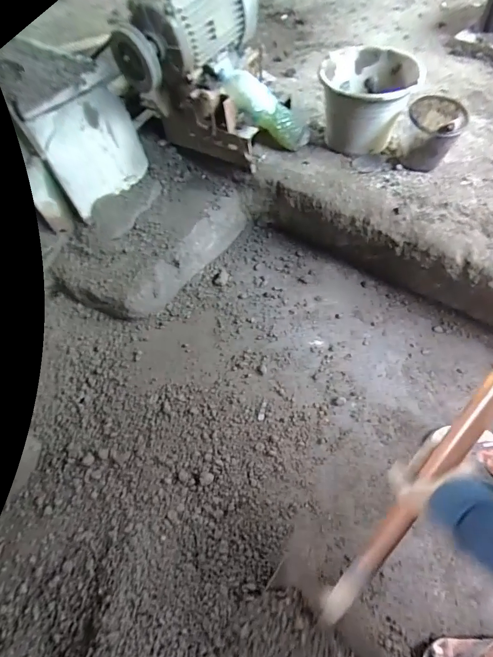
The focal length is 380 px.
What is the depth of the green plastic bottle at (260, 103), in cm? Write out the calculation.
Edge pixels: (210, 65), (307, 143)
Physical size ≈ 34.5 cm
Size in pixels = √((307 - 210)² + (143 - 65)²) = 124 px
Depth = focal length · physical size / size in pixels = 380 · 34.5 / 124 = 105.7 cm
